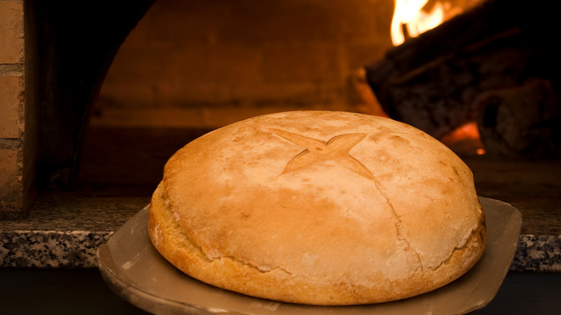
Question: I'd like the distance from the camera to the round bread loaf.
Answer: about 28.5 inches

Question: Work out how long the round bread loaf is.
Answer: about 10.8 inches

